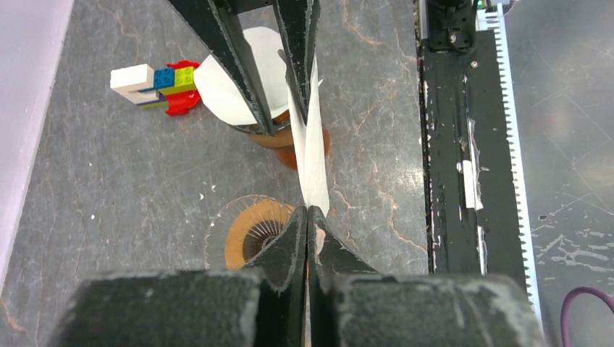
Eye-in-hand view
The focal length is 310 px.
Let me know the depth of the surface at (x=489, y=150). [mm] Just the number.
452
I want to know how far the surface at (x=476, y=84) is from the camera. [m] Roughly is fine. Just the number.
0.48
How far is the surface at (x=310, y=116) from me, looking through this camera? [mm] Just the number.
173
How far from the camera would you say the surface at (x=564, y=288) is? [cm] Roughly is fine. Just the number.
40
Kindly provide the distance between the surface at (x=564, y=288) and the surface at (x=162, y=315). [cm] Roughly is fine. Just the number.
51
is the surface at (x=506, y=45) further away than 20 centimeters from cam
yes
